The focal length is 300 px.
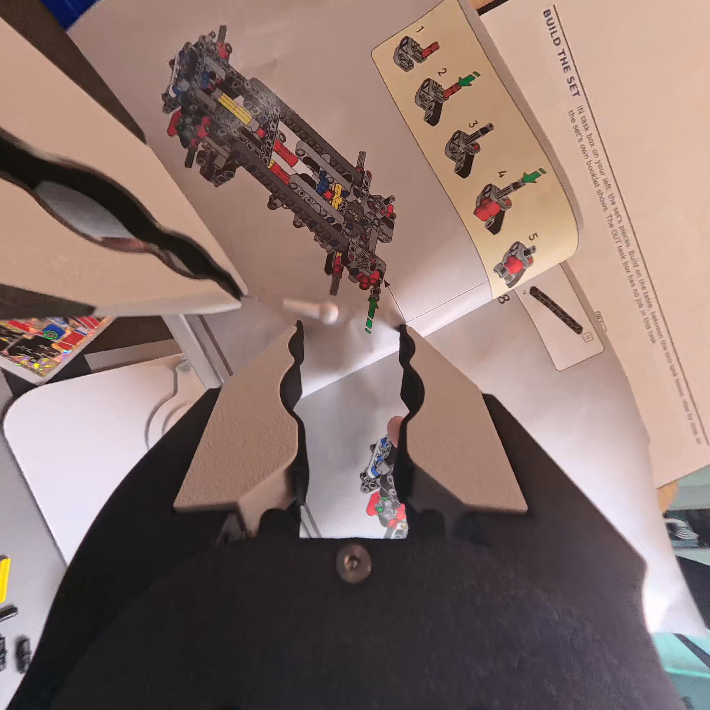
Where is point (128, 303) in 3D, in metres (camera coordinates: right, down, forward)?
(-0.073, -0.017, 0.096)

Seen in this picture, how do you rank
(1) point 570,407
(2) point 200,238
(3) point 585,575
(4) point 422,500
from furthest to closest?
(1) point 570,407 > (2) point 200,238 > (4) point 422,500 > (3) point 585,575

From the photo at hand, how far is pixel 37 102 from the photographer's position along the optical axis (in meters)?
0.075

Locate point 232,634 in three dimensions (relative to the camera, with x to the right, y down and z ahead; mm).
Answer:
(-17, 39, 42)

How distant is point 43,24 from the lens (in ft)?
0.249

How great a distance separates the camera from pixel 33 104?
0.075m

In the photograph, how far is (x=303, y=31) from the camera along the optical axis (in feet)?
0.509

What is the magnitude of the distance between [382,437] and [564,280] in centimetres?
12.8

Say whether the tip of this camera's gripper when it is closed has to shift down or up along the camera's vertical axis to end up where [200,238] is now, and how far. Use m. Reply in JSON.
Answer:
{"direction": "up", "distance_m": 0.031}

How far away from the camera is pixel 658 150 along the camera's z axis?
166 mm

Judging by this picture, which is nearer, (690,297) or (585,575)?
(585,575)

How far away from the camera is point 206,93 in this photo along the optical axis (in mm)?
158

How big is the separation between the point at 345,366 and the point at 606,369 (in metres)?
0.135

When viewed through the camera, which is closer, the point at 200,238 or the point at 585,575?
the point at 585,575

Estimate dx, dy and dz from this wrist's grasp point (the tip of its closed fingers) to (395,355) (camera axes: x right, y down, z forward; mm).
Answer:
(22, 15, 11)

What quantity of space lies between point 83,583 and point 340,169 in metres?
0.174

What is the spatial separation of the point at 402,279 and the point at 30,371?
0.284m

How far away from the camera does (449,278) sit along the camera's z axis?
0.487ft

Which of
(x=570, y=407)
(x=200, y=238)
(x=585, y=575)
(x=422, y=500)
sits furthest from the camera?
(x=570, y=407)

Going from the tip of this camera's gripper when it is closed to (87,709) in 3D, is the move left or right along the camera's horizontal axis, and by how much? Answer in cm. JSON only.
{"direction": "left", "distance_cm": 3.3}

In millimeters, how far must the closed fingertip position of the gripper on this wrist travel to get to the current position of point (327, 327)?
16

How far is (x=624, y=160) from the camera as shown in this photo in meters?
0.165

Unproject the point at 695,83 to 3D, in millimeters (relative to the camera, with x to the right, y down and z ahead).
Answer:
(191, -153, 167)

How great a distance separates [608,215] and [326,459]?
0.207m

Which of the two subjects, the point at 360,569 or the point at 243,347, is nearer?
the point at 360,569

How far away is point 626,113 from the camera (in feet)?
0.541

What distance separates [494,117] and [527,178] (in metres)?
0.034
